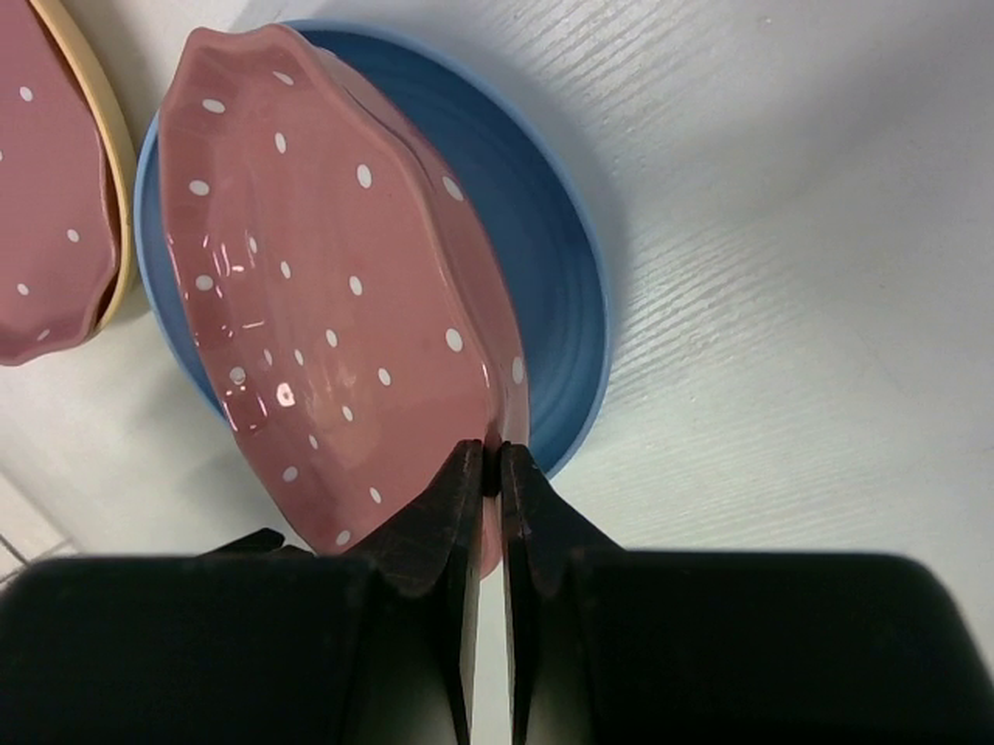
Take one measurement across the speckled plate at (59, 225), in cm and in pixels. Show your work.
True size ≈ 12.9 cm
Edges: (59, 53), (59, 348)
Size in pixels = 348 − 53 = 295 px
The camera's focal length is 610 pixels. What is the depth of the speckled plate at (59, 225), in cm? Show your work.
Depth = focal length × true size ÷ size in pixels = 610 × 12.9 ÷ 295 = 26.7 cm
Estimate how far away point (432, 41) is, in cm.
20.1
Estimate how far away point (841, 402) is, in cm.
21.5
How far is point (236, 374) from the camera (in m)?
0.256
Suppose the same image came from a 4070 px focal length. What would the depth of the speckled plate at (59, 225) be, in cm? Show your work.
Depth = focal length × true size ÷ size in pixels = 4070 × 12.9 ÷ 295 = 178.0 cm
